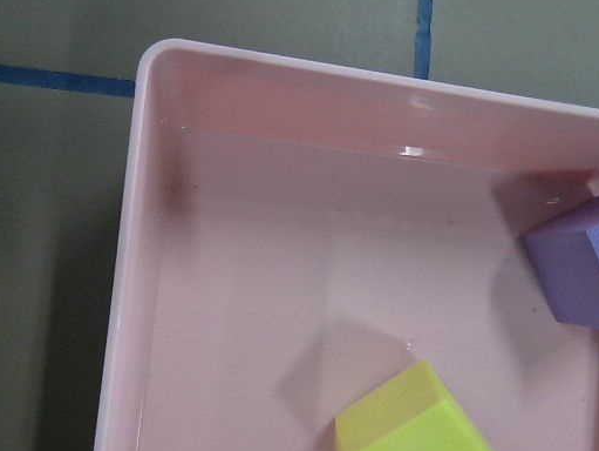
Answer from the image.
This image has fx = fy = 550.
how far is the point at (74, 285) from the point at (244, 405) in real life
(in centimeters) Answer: 11.8 cm
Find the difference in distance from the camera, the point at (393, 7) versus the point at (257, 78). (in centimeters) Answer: 10.7 cm
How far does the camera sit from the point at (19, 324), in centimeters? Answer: 29.3 cm
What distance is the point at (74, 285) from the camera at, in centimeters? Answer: 30.0 cm
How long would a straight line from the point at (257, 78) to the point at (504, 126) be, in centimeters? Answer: 12.6 cm
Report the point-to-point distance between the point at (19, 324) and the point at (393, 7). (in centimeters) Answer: 29.1 cm
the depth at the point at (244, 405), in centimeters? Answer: 31.2 cm
